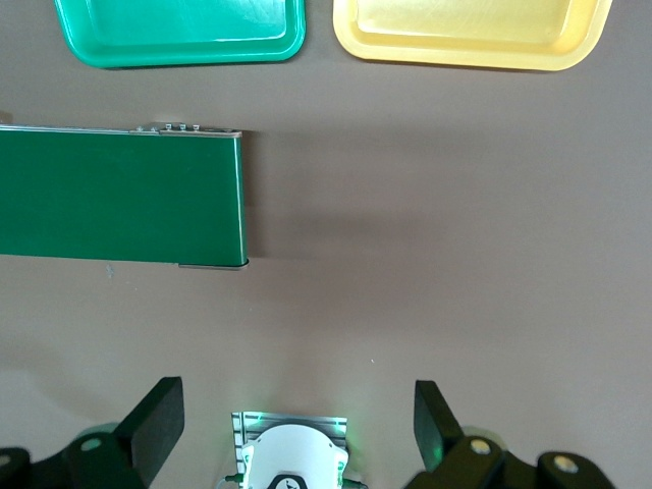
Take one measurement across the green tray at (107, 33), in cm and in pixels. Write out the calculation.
Real size ≈ 25.1 cm
Edge pixels: (64, 34), (304, 34)
Apparent size = 304 − 64 = 240 px
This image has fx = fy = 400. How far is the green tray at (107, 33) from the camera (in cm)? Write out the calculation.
Depth = focal length × real size / apparent size = 400 × 25.1 / 240 = 41.8 cm
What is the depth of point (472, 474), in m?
0.094
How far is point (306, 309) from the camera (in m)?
0.576
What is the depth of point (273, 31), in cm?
41.7
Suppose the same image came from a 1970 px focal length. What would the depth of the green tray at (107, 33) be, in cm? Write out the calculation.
Depth = focal length × real size / apparent size = 1970 × 25.1 / 240 = 206.0 cm
